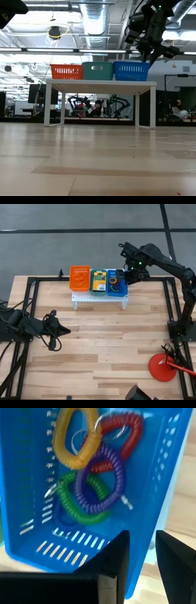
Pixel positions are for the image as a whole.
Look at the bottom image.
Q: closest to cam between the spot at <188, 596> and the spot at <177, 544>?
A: spot at <188, 596>
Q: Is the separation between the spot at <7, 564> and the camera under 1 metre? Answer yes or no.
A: yes
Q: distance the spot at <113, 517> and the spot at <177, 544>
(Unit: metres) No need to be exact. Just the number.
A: 0.12
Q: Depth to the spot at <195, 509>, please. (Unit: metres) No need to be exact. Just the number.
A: 0.27
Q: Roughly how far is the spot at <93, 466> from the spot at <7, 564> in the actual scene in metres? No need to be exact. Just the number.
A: 0.50
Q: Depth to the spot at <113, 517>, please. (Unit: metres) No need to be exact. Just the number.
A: 0.19
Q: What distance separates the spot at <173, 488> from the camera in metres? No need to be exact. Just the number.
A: 0.28
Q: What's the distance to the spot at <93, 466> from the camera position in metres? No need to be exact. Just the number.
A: 0.17
